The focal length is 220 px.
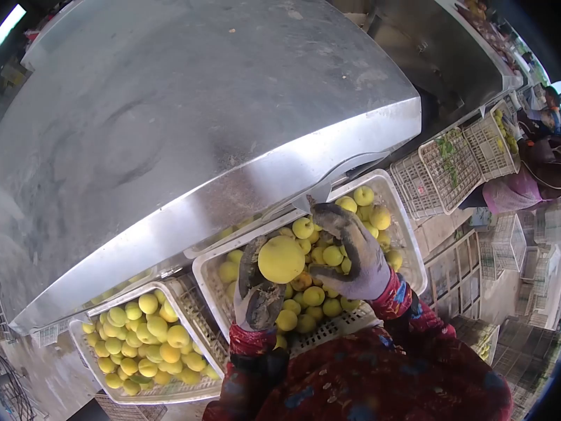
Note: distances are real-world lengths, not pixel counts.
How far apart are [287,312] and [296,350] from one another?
114 mm

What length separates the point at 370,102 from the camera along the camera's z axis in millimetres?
180

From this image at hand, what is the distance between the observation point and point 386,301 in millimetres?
263

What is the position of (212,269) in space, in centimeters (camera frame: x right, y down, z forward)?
(-17.9, 15.6, 54.0)

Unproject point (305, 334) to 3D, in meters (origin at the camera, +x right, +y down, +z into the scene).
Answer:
(0.077, 0.358, 0.550)

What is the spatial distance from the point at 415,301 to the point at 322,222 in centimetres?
22.1

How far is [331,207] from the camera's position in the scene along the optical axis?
27.6 centimetres

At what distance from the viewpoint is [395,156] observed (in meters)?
1.200

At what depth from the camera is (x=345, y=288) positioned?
25.6cm

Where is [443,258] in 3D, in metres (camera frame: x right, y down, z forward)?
(1.323, 0.366, 1.339)

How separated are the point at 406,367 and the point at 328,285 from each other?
0.187 meters

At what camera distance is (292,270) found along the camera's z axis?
0.263 meters

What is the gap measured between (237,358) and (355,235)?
0.878ft

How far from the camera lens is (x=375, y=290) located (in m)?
0.258

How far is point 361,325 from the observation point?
46.9 centimetres

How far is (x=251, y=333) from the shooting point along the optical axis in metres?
0.287
